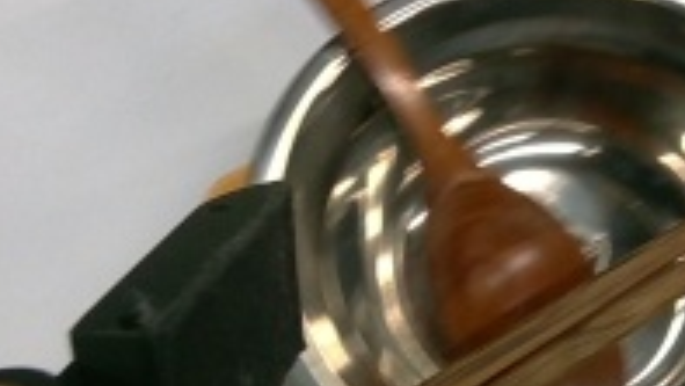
- sensor-to-pixel column 516, row 144 distance: 21 cm
- depth reading for pixel column 631, row 186: 20 cm
- pixel of the wooden spoon: column 450, row 193
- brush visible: no
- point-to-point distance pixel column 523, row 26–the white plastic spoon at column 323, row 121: not in this picture
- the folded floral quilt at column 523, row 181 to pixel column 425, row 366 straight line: not visible
